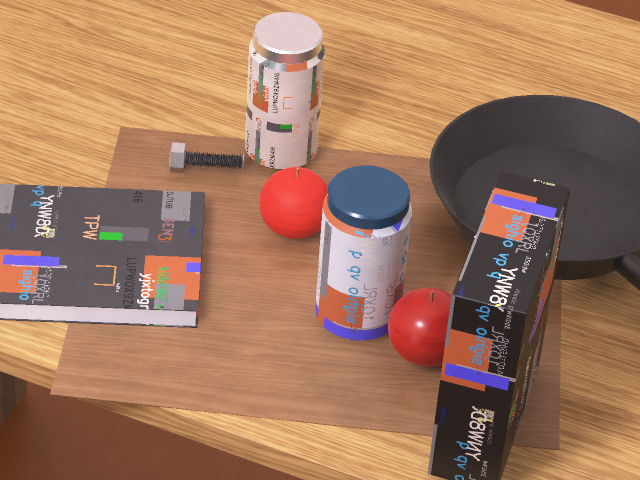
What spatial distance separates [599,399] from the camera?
1832mm

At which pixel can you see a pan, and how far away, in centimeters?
(553,154), 207.0 centimeters

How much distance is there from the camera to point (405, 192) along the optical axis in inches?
70.70

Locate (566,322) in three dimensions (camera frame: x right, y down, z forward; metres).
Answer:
(0.220, 0.073, 1.902)

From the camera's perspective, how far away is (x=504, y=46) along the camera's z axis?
86.83 inches

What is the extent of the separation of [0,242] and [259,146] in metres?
0.270

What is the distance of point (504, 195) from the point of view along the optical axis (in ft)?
5.610

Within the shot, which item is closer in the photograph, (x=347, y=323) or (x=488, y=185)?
(x=347, y=323)

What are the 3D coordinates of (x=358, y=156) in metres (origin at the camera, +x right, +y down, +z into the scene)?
(0.037, -0.080, 2.057)

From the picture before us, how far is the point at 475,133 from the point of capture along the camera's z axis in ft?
6.731

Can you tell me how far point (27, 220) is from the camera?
6.329 feet

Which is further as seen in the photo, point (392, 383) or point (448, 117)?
point (448, 117)

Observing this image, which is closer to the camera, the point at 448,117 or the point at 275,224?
the point at 275,224

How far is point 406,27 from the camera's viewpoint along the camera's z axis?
222.0cm

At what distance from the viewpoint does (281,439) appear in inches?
69.93

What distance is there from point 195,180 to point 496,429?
1.508 feet

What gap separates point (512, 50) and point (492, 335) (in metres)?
0.631

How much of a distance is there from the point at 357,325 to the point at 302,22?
307 millimetres
